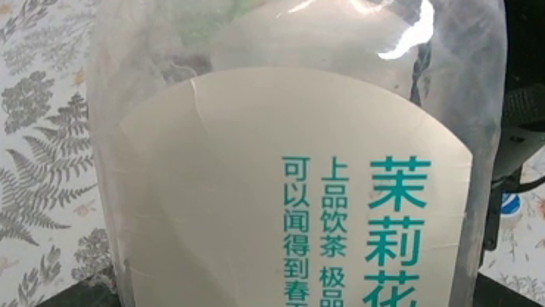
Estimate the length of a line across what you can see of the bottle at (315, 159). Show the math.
True size ≈ 6.1 cm
Opposite edges: (96, 159), (492, 159)
Size in pixels = 492 − 96 = 396 px
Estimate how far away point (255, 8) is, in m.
0.074
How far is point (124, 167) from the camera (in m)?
0.085
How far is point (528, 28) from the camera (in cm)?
20.8
